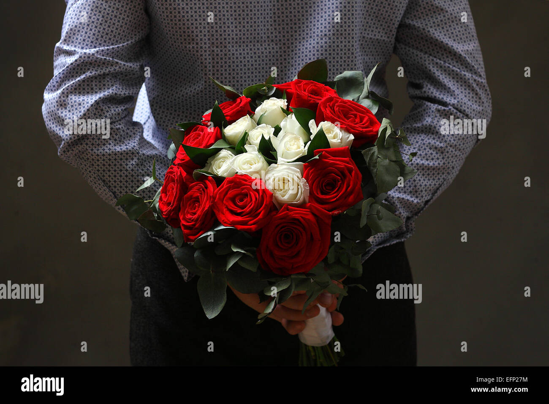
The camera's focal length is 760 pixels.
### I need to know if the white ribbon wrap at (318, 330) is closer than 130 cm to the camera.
yes

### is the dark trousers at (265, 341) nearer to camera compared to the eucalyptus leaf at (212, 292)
no

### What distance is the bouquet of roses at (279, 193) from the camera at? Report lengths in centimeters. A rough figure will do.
83 cm

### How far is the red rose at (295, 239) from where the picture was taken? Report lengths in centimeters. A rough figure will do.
83 cm

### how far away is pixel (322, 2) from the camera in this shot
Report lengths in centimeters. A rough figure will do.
103 cm

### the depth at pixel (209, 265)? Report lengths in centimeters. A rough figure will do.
86 cm

